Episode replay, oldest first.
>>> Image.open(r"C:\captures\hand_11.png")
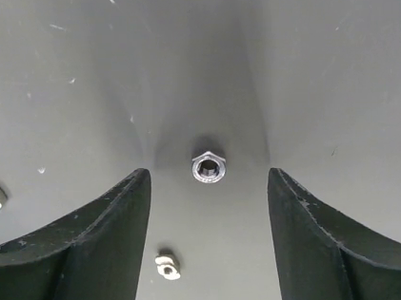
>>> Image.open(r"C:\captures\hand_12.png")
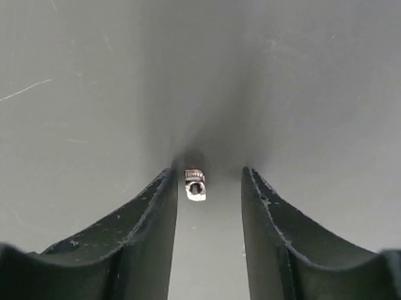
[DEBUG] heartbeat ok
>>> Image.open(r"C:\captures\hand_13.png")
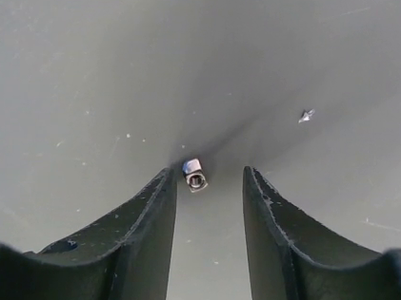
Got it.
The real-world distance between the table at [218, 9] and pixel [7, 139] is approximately 3.5 inches.
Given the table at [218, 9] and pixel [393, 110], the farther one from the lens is pixel [393, 110].
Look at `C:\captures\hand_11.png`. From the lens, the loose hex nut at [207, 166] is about 6.2 inches away.
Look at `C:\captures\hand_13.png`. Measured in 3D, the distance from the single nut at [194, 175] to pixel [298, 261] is 3.6 inches.
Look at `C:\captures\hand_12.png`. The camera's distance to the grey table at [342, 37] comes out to 4.9 inches.
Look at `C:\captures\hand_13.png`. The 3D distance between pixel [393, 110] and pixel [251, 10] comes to 2.9 inches.
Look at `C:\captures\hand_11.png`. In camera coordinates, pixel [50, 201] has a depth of 6.7 inches.
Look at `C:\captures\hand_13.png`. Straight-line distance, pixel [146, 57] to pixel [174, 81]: 0.5 inches.
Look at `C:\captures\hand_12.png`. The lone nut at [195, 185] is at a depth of 6.0 inches.
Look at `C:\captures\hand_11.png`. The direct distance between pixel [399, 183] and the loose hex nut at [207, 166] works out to 3.2 inches.
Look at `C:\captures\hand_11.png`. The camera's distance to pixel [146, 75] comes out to 5.5 inches.
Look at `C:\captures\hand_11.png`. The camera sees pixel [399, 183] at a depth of 6.1 inches.
